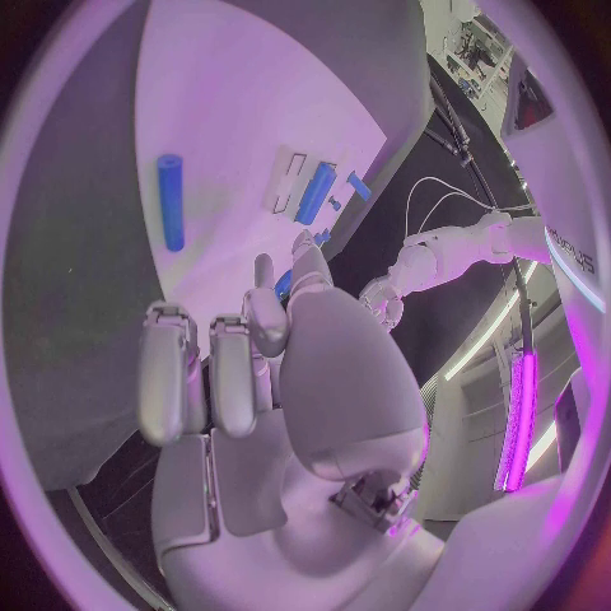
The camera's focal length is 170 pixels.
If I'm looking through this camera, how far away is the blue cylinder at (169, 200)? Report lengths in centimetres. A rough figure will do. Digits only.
7
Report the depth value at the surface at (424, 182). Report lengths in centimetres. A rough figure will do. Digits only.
51
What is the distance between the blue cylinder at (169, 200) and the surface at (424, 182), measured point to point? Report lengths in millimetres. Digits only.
802
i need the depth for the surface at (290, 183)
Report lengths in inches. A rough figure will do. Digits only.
6
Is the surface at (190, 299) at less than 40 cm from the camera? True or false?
true
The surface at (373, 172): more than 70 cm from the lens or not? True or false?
false
